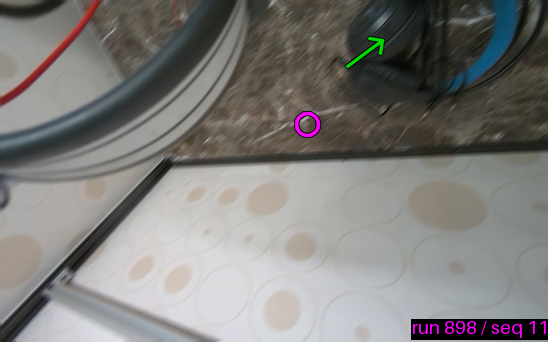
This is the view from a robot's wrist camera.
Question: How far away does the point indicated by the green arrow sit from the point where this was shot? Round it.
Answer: roughly 35 cm

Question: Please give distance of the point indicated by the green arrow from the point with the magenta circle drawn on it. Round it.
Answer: roughly 24 cm

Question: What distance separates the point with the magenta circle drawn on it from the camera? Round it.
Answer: roughly 56 cm

